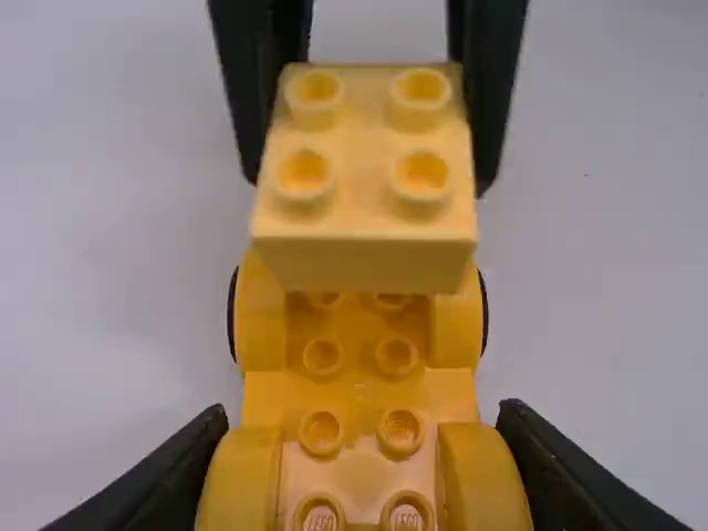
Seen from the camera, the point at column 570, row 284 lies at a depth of 13.8 cm.
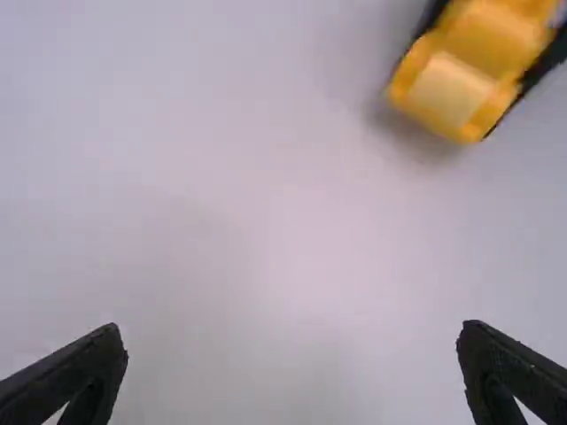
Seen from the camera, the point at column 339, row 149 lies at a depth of 20.1 cm.
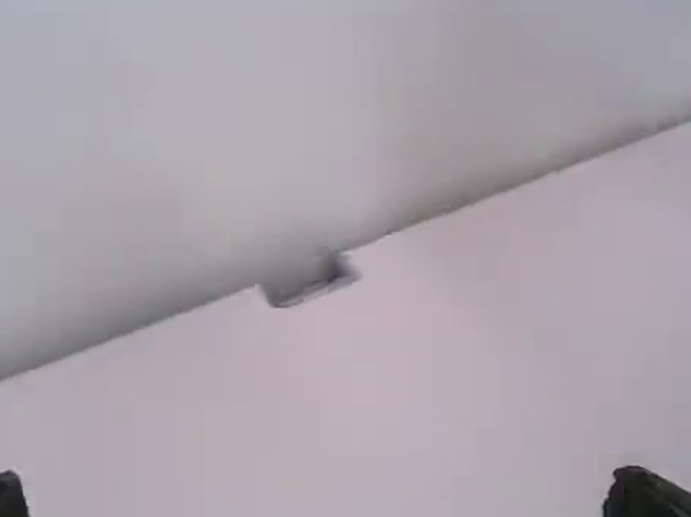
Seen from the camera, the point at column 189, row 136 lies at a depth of 35.7 cm.
